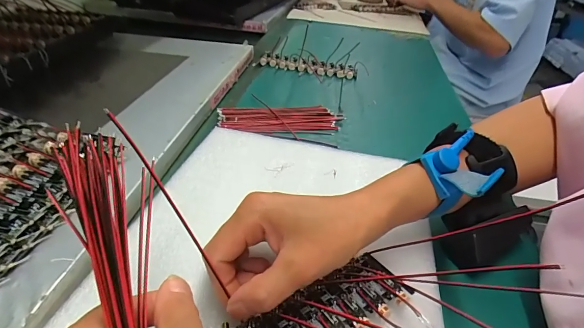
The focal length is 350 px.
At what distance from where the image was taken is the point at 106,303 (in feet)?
0.414

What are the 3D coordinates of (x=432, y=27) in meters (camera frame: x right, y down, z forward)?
(0.485, -0.473, 1.220)

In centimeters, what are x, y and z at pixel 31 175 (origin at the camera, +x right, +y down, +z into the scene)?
(-18.7, 0.9, 25.4)

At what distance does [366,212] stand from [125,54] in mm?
524

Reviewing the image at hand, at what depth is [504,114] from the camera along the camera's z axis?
273 mm

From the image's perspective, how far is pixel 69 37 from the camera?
494 mm

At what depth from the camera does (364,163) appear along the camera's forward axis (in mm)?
352

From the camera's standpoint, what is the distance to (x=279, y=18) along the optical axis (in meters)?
0.893

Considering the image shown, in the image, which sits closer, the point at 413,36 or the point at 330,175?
the point at 330,175

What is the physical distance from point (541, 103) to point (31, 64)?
548mm

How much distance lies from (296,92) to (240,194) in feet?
0.816

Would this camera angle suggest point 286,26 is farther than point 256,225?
Yes

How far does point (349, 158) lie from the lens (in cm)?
35.7

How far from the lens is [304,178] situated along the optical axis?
324mm

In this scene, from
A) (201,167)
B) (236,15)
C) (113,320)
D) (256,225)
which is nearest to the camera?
(113,320)

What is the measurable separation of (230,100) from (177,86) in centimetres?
6.9

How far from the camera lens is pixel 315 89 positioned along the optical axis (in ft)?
1.705

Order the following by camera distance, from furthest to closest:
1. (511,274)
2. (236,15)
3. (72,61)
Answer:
(236,15), (72,61), (511,274)

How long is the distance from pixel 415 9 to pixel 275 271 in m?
1.119

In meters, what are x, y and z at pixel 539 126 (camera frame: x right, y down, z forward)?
(0.182, -0.028, 0.260)

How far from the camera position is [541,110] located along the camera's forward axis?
0.868 feet

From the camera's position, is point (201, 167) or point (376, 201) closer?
point (376, 201)

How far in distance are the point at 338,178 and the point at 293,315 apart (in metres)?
0.149
